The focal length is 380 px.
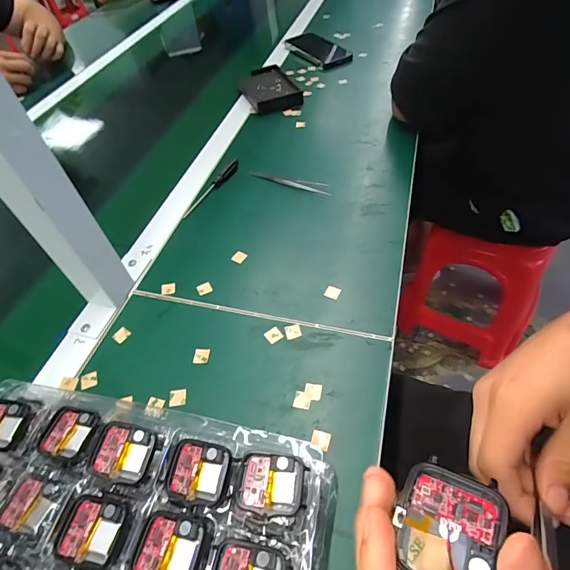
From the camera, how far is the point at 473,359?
1.12m

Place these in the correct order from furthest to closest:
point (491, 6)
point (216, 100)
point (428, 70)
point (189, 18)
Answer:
point (189, 18) → point (216, 100) → point (428, 70) → point (491, 6)

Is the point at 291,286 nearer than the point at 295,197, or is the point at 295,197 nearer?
the point at 291,286

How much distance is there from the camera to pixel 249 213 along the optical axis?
20.36 inches

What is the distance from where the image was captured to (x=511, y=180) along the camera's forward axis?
28.47 inches

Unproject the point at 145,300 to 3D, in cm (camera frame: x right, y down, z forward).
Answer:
(-16.0, 1.8, 43.4)

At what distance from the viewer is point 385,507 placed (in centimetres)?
15.6

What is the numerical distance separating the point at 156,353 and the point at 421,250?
2.858 ft

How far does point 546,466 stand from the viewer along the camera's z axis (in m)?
0.23

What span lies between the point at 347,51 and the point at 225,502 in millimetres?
868

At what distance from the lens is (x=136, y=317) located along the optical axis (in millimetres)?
420

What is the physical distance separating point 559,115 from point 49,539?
0.83 m

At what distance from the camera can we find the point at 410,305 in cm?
108.8

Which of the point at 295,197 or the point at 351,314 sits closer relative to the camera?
the point at 351,314

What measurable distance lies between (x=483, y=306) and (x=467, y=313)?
5.4 cm

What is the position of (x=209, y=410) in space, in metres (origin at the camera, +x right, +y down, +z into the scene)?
(-0.069, 0.115, 0.349)

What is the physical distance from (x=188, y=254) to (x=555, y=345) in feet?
1.24

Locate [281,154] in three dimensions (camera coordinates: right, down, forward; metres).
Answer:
(-0.006, -0.219, 0.640)

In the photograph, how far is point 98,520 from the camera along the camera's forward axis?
0.25 metres

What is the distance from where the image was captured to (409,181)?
1.751ft

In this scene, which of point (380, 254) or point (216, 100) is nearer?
point (380, 254)

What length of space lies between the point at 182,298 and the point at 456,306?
3.519 ft

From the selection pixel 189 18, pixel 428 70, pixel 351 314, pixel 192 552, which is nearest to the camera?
pixel 192 552
